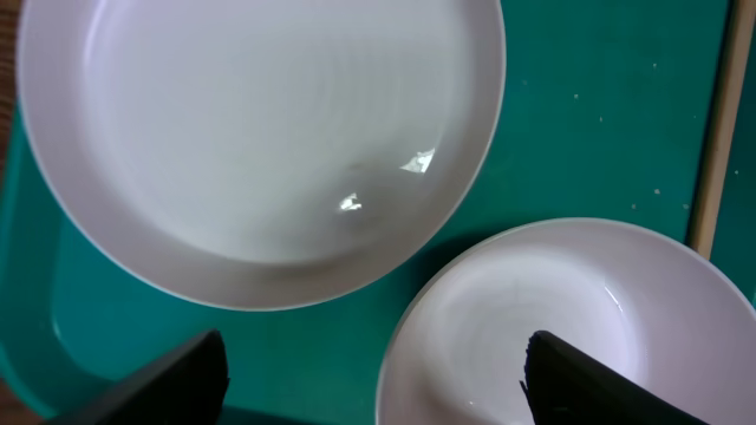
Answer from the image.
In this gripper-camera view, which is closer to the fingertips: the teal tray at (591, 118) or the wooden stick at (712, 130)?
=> the teal tray
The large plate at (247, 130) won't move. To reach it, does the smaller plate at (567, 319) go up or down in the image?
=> up
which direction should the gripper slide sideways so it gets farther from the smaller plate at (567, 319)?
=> left
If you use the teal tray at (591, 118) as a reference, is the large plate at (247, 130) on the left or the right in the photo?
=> left
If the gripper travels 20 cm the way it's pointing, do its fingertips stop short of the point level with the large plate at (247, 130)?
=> no
